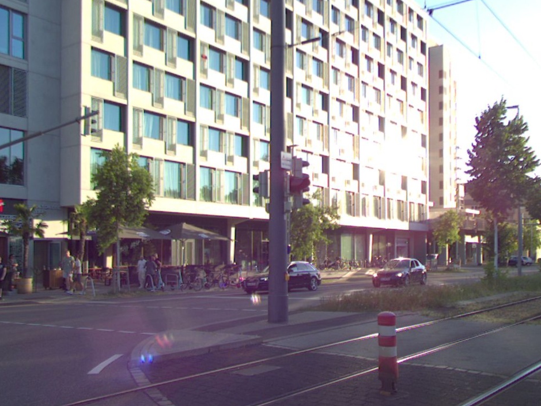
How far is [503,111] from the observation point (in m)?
25.0

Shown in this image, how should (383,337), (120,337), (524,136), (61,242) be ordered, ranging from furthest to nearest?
(61,242)
(524,136)
(120,337)
(383,337)

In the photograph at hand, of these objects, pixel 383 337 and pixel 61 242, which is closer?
pixel 383 337

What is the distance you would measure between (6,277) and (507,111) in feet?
74.3

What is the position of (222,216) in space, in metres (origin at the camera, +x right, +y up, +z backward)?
(-3.39, -0.94, -41.14)

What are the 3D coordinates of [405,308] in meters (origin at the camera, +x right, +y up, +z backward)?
(3.38, -2.57, -14.26)

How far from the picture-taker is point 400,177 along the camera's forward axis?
215 feet

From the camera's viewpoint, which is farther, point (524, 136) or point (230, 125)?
point (230, 125)

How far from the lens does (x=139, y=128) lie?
3597 cm

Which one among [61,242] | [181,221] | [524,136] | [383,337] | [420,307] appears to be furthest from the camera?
[181,221]

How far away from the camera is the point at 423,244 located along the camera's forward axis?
71525 mm

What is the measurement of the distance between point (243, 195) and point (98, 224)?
61.7 feet

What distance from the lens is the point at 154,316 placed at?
15343 mm

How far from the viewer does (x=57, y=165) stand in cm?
3320

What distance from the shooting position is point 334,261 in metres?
55.1

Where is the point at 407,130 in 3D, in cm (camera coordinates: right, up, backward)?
(1604, 821, -6754)

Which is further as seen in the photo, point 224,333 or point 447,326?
point 447,326

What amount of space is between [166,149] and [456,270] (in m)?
36.7

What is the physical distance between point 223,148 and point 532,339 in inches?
1336

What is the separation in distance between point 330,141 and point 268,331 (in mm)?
44092

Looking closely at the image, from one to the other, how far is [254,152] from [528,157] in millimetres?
24252

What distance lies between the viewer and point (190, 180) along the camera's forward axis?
129 ft

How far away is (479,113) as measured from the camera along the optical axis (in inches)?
1008
